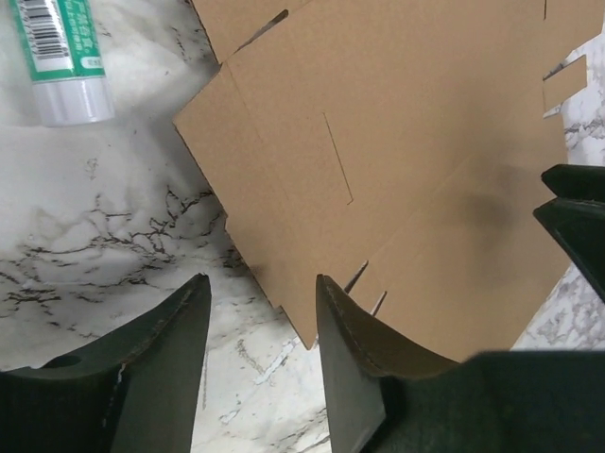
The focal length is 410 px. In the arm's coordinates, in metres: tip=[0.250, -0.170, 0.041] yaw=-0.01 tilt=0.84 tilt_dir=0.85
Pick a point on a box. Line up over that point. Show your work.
Box: pixel (373, 142)
Spot straight below the gripper: (222, 260)
Gap right in the image: about 0.084 m
Gap up in the image: about 0.047 m
Image right, in the arm's axes = (cos(yaw), sin(yaw)) = (cos(-0.01), sin(-0.01)) = (1.000, -0.010)
Image up, in the arm's axes = (-sin(yaw), cos(yaw)) = (0.010, 1.000)
Move = gap right * image right + gap up * image up = 0.084 * (1.000, -0.010) + 0.047 * (0.010, 1.000) = (0.084, 0.046) m
Goal = tip + move = (0.250, -0.170) + (0.084, 0.046) = (0.334, -0.124) m
Distance to move = sqrt(0.084^2 + 0.046^2) = 0.096 m
Lined up to begin with (within 0.02 m)? 0.096 >= 0.02, so no
